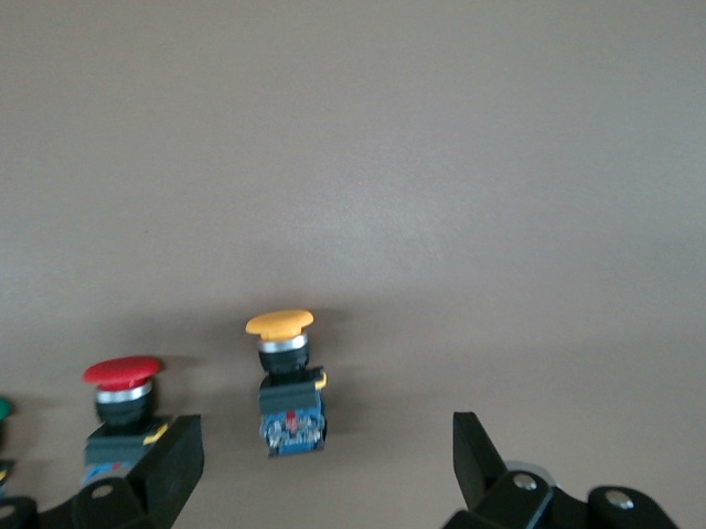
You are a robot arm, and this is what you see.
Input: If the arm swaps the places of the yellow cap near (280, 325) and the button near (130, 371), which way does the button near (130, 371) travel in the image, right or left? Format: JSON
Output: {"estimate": "right"}
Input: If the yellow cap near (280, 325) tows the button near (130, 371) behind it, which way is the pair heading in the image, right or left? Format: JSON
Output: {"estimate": "right"}
